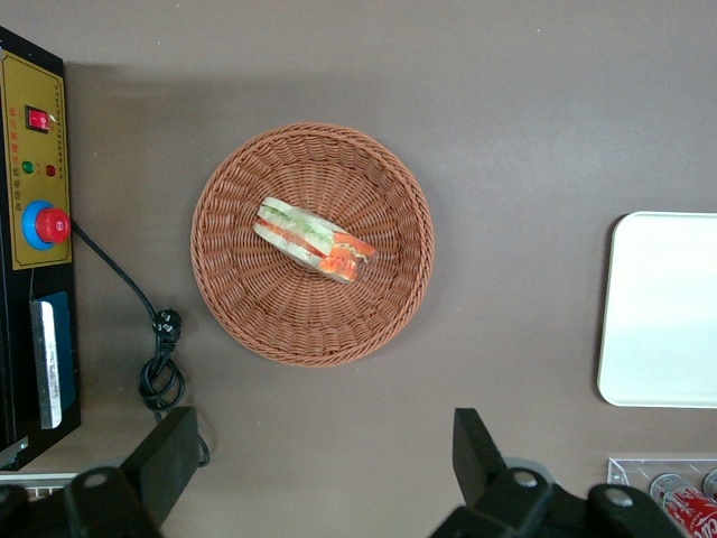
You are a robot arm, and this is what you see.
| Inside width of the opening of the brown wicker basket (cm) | 27.2 cm |
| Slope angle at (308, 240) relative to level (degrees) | 37° |
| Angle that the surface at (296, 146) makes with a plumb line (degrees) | 31° |
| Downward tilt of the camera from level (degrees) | 84° |
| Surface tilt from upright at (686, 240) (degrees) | 89° |
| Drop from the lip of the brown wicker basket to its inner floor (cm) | 4.4 cm |
